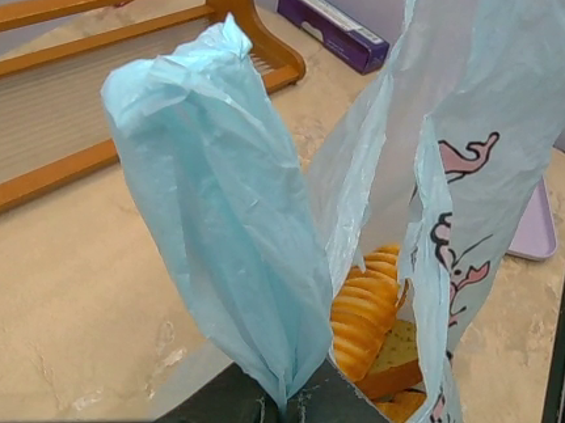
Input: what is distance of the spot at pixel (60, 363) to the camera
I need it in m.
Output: 0.403m.
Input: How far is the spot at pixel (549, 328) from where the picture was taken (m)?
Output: Approximately 0.506m.
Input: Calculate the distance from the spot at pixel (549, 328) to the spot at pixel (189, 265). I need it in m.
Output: I get 0.528m.
